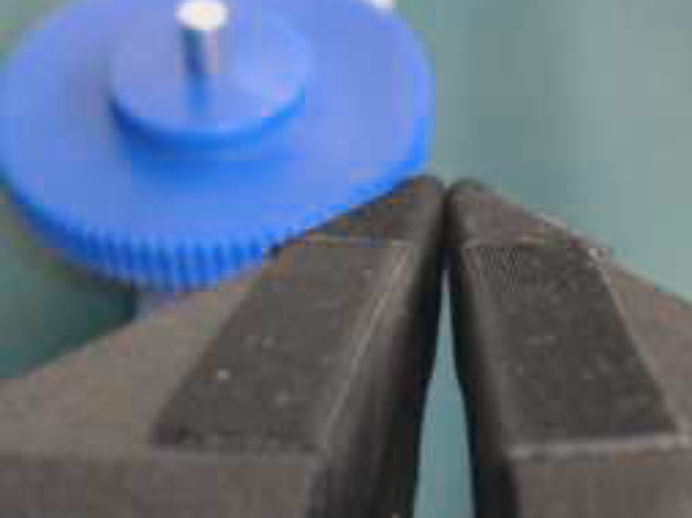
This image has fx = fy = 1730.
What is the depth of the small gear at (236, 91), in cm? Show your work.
Physical size ≈ 12.2 cm
Opposite edges: (18, 208), (386, 12)
Size in the image = √((386 - 18)² + (208 - 12)²) = 417 px
Depth = focal length × physical size / size in the image = 1730 × 12.2 / 417 = 50.6 cm
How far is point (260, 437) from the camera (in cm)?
10.0
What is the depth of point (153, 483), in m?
0.09
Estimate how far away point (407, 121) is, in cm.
49.1
